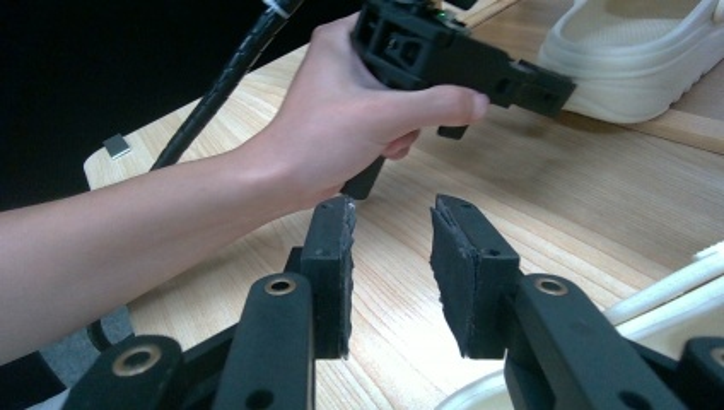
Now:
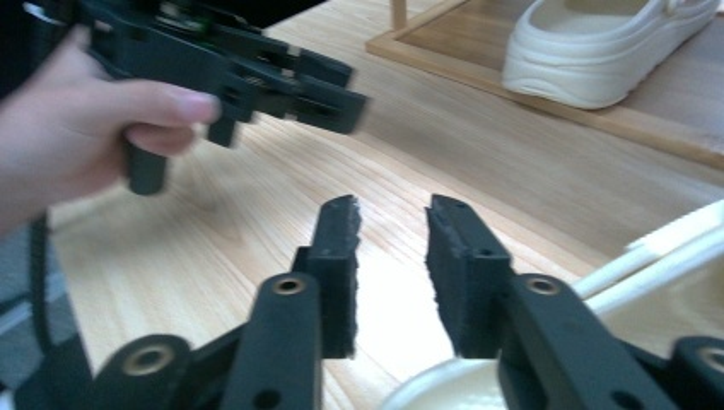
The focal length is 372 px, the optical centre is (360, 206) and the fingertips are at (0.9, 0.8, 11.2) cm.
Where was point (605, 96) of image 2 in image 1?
[645, 110]
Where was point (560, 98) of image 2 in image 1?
[596, 113]
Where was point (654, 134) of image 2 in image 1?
[715, 137]
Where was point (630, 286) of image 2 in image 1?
[701, 296]
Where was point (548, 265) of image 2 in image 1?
[601, 276]
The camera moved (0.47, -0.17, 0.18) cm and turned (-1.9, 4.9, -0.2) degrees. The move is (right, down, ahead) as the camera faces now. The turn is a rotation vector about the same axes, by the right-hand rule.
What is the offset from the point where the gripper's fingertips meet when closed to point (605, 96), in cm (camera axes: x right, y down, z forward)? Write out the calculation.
In image 1: (645, 110)
Lens distortion: small
With the camera's turn undone = (645, 110) rotated by (1.9, -4.9, 0.2) degrees = (600, 104)
Shift in y = 104 - 96 = 8 px, too small to triangulate
Depth ≈ 24.2 cm
Right of the camera ≈ 16.1 cm
Down from the camera ≈ -7.2 cm
Offset = (right, down, depth) - fingertips = (16.1, -7.2, 24.2) - (0.9, 0.8, 11.2) = (15.2, -8.0, 13.0) cm
Between the fingers? no
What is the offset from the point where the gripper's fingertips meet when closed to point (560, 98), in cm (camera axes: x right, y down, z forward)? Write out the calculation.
In image 1: (596, 113)
Lens distortion: small
With the camera's turn undone = (596, 113) rotated by (1.9, -4.9, 0.2) degrees = (556, 105)
Shift in y = 105 - 98 = 7 px, too small to triangulate
Depth ≈ 24.6 cm
Right of the camera ≈ 13.4 cm
Down from the camera ≈ -7.2 cm
Offset = (right, down, depth) - fingertips = (13.4, -7.2, 24.6) - (0.9, 0.8, 11.2) = (12.5, -8.0, 13.4) cm
Between the fingers? no
